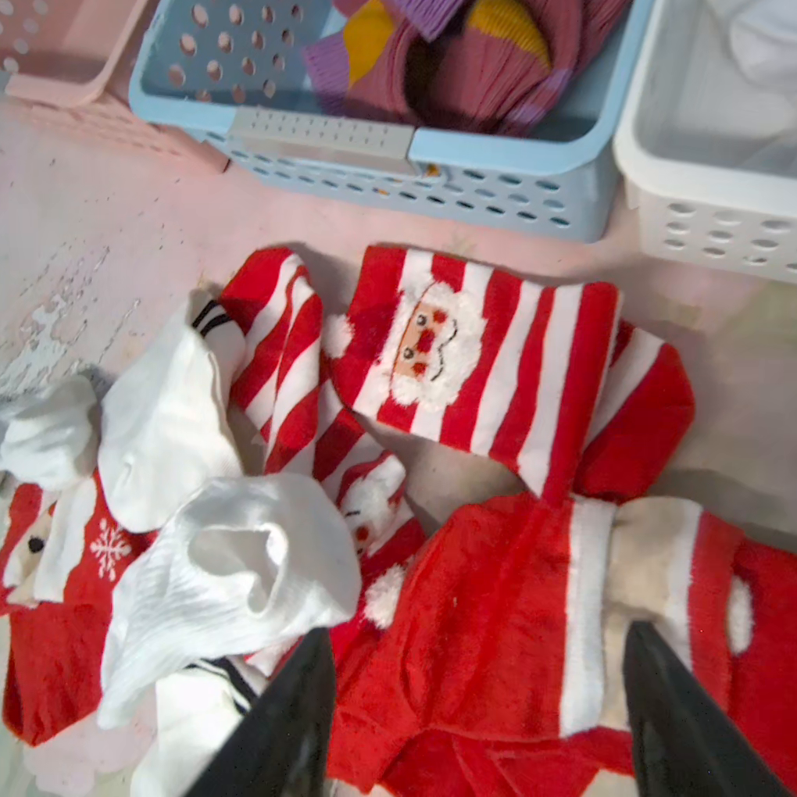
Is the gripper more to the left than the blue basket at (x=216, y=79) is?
No.

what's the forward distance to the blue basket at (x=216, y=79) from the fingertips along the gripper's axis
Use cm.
22.8

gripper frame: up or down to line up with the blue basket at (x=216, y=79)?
up

